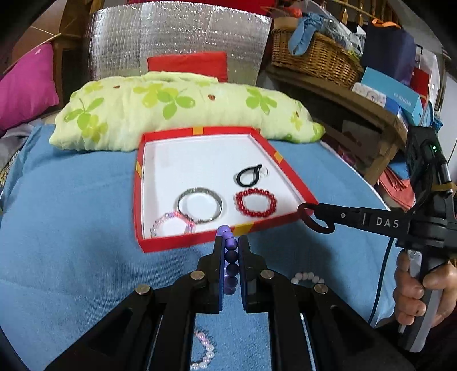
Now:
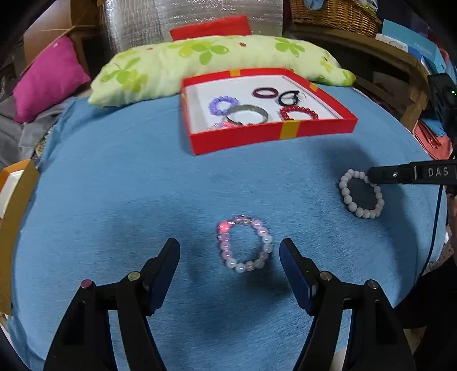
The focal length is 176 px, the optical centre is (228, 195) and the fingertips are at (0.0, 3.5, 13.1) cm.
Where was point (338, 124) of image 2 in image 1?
[295, 219]
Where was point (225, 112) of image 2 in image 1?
[178, 198]
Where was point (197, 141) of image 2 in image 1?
[144, 245]
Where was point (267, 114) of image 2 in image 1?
[221, 202]
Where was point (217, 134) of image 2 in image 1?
[164, 240]
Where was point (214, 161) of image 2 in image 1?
[158, 266]
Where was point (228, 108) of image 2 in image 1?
[181, 194]
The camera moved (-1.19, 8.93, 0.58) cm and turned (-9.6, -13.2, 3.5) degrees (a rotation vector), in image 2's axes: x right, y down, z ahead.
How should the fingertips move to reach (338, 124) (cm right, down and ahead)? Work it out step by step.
Match in image 1: (295, 219)
Lens distortion: too large to triangulate
Depth ~ 20.9 cm
Right of the camera ~ 16.5 cm
Down from the camera ~ -10.7 cm
Offset = (right, down, depth) - fingertips = (16.5, -10.7, 20.9) - (0.0, 3.5, 13.1) = (16.5, -14.2, 7.8) cm
Between the fingers? no
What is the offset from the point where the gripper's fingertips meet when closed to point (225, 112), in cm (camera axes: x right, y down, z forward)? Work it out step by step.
Match in image 1: (178, 198)
Lens distortion: too large to triangulate
Depth ~ 25.0 cm
Right of the camera ~ -0.4 cm
Down from the camera ~ -12.8 cm
Offset = (right, down, depth) - fingertips = (-0.4, -12.8, 25.0) - (0.0, 3.5, 13.1) = (-0.4, -16.3, 11.9) cm
Between the fingers? no
